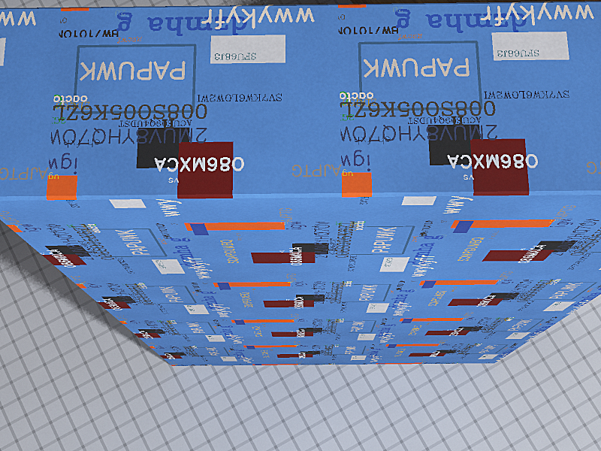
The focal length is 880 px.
the surface at column 37, row 241 camera range ... 0.245 m
dist the surface at column 466, row 0 to the surface at column 451, row 316 ... 0.171 m
nearest pick (the surface at column 451, row 316, the surface at column 400, row 113) ... The surface at column 400, row 113
the surface at column 37, row 241 distance from the surface at column 400, row 113 ... 0.108 m
the surface at column 40, row 146 observed depth ... 0.213 m
the surface at column 542, row 319 observed depth ... 0.369 m
depth of the surface at column 466, row 0 ... 0.439 m
